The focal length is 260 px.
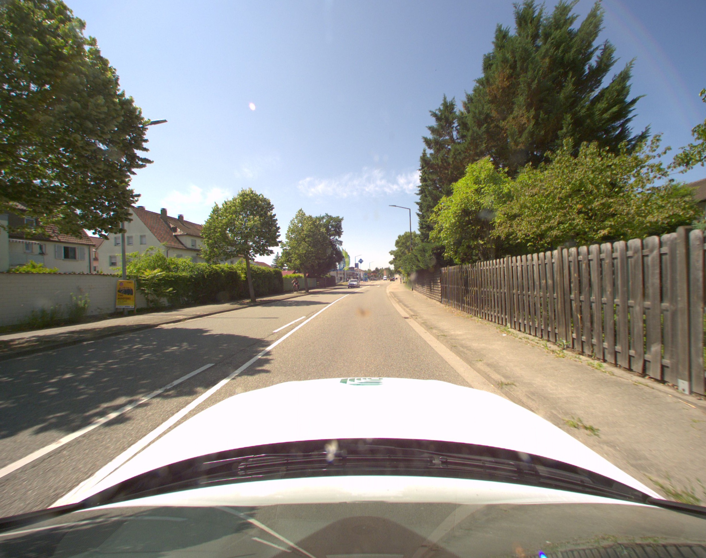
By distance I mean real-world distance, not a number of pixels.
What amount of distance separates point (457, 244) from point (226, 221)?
13.6m

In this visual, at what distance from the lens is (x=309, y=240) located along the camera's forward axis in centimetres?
2919

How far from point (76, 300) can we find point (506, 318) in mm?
15561

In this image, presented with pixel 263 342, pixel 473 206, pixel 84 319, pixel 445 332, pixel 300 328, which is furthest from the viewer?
pixel 84 319

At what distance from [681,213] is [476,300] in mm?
5111

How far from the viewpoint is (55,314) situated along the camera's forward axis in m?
9.32

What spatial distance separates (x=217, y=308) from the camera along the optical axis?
13.1 metres

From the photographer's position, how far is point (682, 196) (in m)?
4.71

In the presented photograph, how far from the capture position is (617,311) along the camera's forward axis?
13.3 feet

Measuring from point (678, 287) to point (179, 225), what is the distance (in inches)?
2070

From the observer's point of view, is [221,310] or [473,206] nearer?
[473,206]

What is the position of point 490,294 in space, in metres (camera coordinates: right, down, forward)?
(3.99, 0.51, 7.94)

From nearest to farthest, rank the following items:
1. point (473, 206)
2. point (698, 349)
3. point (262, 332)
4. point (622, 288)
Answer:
point (698, 349) < point (622, 288) < point (262, 332) < point (473, 206)

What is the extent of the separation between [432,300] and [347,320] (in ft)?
25.1

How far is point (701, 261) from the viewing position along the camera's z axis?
2885 millimetres

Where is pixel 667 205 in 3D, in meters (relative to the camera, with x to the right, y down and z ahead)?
(5.61, -1.28, 4.79)

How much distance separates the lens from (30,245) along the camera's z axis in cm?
2466

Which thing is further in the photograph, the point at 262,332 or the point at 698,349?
the point at 262,332

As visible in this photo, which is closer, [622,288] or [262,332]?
[622,288]

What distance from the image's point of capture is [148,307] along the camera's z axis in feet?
44.3

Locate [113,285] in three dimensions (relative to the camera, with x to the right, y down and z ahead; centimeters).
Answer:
(-1106, 34, 1197)

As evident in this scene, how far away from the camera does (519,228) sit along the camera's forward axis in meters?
6.43

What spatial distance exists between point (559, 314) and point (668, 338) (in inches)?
73.5
